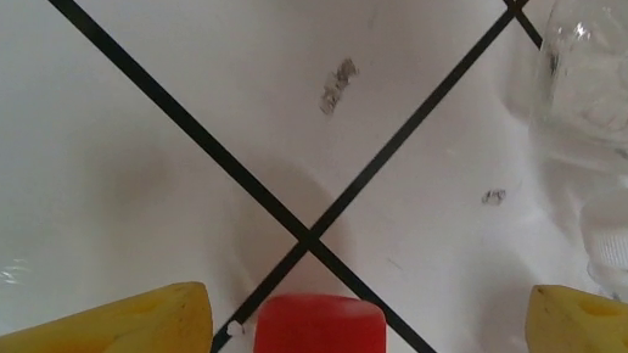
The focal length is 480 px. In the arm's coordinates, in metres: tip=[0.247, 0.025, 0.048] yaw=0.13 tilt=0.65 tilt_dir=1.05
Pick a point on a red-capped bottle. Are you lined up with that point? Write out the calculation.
Red-capped bottle: pixel (319, 351)
Going straight down, the gripper lands at: (305, 263)
Error right in the picture ≈ -0.007 m, ignoring height (the point only appears right of the landing spot because of the viewpoint)
Error up in the picture ≈ -0.011 m
Picture right, in the arm's axes = (cos(yaw), sin(yaw)) = (cos(0.13), sin(0.13)) = (0.992, 0.130)
Picture up, in the arm's axes = (-sin(yaw), cos(yaw)) = (-0.130, 0.992)
Move = error right * picture right + error up * picture up = -0.007 * (0.992, 0.130) + (-0.011) * (-0.130, 0.992) = (-0.006, -0.012) m
Goal = tip + move = (0.247, 0.025) + (-0.006, -0.012) = (0.241, 0.013) m
Distance to move = sqrt((-0.006)^2 + (-0.012)^2) = 0.013 m
Lined up (within 0.02 m)? 0.013 < 0.02, so yes
